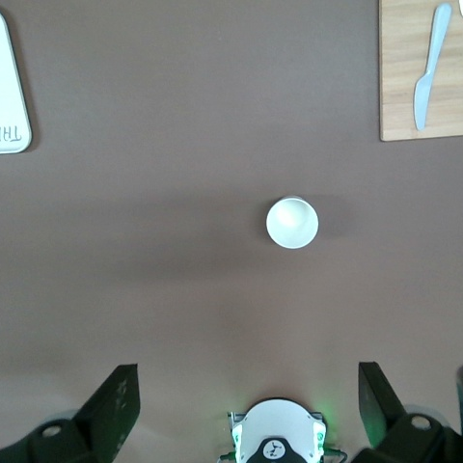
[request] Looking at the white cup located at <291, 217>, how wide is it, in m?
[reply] 0.080
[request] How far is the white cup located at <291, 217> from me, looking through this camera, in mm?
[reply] 595
